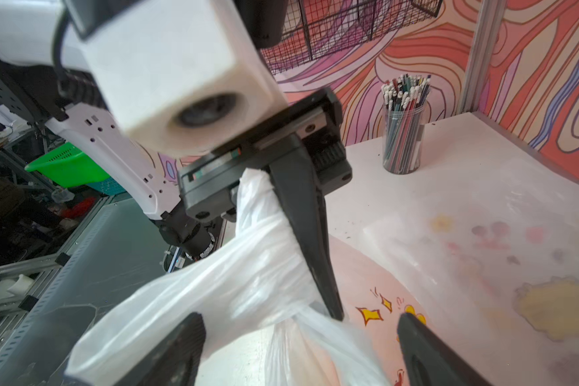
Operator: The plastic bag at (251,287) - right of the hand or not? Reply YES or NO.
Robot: NO
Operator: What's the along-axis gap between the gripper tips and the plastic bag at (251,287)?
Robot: 14 mm
